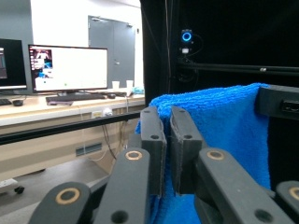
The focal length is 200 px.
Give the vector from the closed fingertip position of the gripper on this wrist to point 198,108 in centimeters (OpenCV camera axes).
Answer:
(2.5, -1.0, 1.3)

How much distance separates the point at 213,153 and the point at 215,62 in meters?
1.36

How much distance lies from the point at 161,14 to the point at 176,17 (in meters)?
0.09

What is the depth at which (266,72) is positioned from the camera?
1038mm

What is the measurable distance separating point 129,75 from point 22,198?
4.21m

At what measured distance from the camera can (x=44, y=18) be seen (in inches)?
146.30

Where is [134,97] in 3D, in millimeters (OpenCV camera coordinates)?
(-131, -122, 1711)

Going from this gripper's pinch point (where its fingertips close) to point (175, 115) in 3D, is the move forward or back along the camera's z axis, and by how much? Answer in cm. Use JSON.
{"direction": "back", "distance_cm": 1.8}

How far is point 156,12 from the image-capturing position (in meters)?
1.31

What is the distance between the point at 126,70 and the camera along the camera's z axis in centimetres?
527.2

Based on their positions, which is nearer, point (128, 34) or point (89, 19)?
point (89, 19)

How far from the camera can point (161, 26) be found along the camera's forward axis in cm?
136.2

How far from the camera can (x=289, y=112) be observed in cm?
17.2

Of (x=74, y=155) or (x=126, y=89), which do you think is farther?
(x=126, y=89)

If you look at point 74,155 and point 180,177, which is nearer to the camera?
point 180,177

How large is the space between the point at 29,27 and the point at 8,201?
1.36m

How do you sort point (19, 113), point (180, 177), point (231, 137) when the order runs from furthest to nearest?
point (19, 113)
point (231, 137)
point (180, 177)

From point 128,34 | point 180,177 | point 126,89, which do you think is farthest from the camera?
point 128,34

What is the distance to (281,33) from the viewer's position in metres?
1.01

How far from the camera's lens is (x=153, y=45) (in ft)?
4.50

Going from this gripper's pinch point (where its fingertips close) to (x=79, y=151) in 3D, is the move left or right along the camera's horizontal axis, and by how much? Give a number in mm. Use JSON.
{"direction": "left", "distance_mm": 522}

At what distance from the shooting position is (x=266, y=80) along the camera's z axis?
3.539ft

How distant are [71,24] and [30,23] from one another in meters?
2.74

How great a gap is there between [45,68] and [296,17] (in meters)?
1.58

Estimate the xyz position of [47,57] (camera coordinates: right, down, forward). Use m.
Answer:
(-0.777, -0.416, 1.508)

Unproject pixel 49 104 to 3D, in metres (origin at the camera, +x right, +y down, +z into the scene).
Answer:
(-0.683, -0.054, 1.352)

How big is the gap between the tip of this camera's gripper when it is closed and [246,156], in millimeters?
114
